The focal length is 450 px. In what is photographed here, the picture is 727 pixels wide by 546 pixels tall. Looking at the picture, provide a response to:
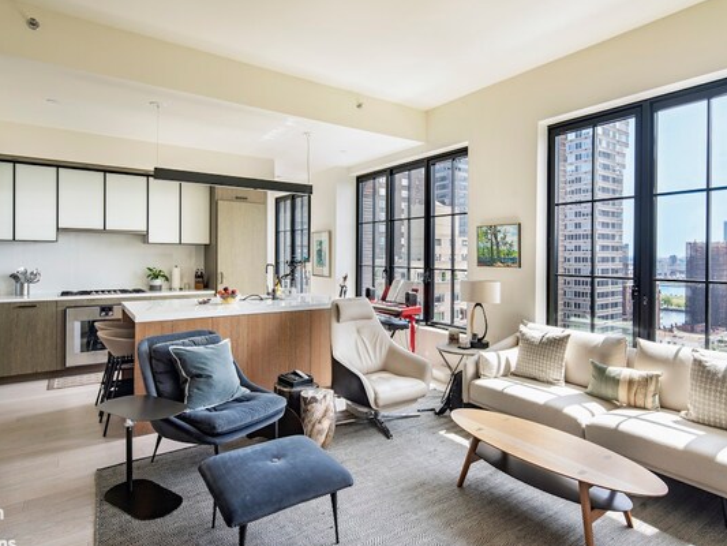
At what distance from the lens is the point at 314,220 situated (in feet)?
24.9

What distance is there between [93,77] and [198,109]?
0.91 m

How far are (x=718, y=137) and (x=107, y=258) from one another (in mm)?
6816

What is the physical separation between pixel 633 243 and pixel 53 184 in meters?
6.31

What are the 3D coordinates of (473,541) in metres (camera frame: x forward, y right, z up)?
(2.28, 0.56, -1.36)

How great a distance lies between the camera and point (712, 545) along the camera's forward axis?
2173mm

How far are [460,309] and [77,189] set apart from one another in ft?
16.0

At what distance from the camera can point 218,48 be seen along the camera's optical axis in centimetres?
389

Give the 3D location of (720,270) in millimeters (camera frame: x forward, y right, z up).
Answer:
(3075, 2556, 15)

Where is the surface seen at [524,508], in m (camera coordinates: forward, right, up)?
(2.55, 0.93, -1.35)

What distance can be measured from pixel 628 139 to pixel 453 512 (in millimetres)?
3205

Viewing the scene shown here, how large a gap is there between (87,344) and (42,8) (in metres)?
3.64

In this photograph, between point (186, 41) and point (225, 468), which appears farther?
point (186, 41)

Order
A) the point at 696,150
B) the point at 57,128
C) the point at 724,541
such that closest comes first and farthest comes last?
the point at 724,541, the point at 696,150, the point at 57,128

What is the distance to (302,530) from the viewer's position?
7.86ft

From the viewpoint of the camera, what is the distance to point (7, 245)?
18.6 ft

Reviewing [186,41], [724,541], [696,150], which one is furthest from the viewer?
[186,41]

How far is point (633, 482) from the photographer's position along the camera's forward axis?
6.71 ft

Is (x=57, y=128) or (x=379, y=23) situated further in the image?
(x=57, y=128)

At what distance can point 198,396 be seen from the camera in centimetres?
308

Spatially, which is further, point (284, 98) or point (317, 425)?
point (284, 98)

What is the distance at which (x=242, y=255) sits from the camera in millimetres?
6542

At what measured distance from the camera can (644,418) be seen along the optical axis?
278 cm
